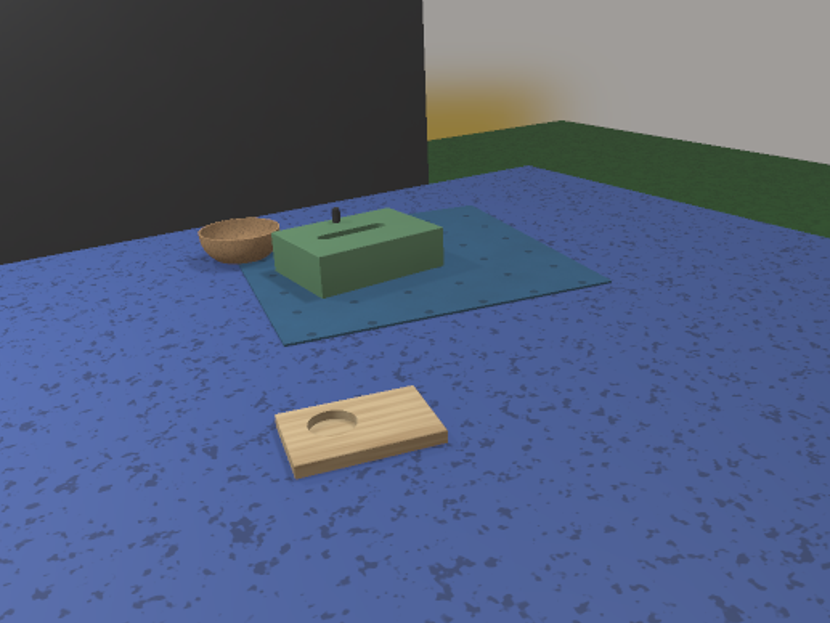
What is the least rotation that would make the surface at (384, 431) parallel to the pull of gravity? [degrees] 90°.
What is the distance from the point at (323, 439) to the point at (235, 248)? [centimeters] 32.7 centimeters.
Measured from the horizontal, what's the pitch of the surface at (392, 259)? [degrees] 90°.
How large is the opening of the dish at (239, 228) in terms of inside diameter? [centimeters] 7.2 centimeters.
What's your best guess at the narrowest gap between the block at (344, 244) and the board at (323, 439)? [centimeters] 18.0 centimeters.
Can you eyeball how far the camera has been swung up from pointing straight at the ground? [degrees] 67°.
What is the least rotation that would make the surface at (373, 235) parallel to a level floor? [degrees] 2°.
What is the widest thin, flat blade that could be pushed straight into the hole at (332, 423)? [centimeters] 2.9 centimeters.
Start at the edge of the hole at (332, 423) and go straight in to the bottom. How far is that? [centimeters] 0.6 centimeters.
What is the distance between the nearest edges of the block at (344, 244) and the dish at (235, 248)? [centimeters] 2.4 centimeters.
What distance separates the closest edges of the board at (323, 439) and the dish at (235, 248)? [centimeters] 28.7 centimeters.
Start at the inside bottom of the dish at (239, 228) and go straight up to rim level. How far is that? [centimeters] 2.0 centimeters.
